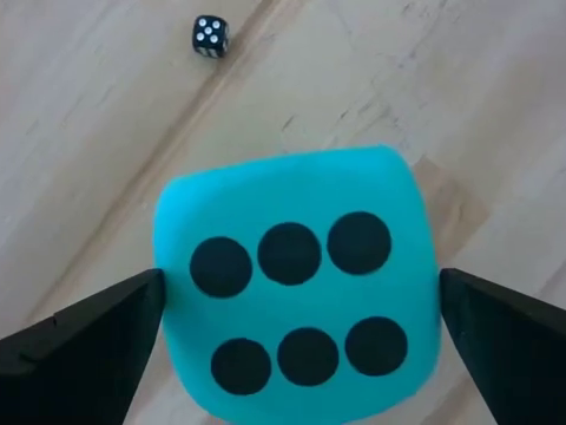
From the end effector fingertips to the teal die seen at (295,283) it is 0.3 in.
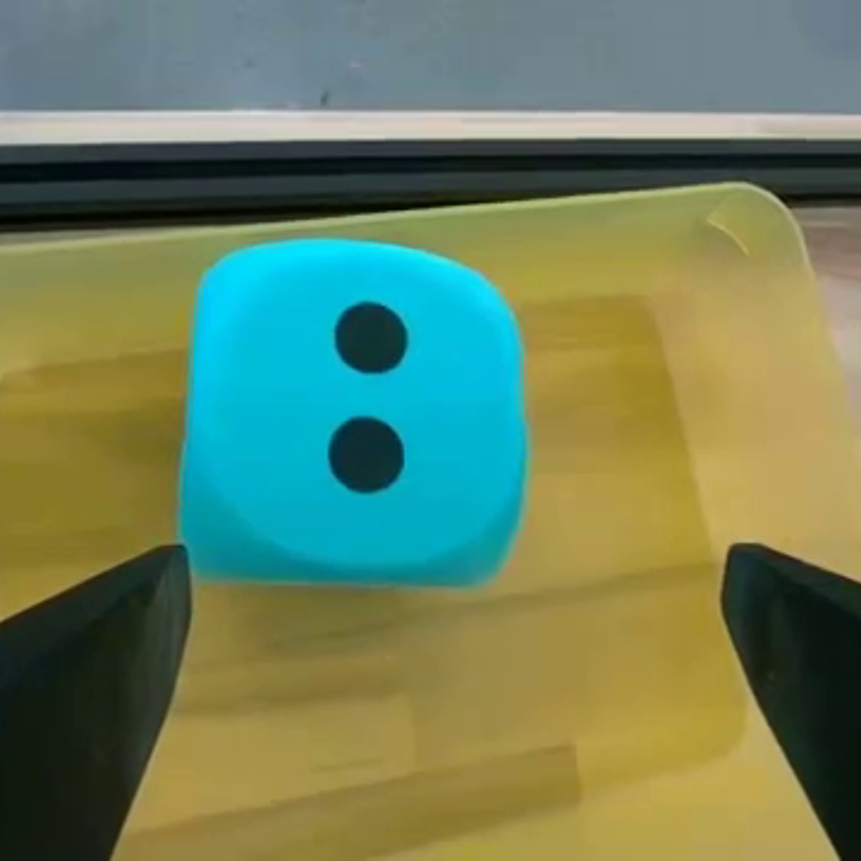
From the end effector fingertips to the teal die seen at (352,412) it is 2.7 in.
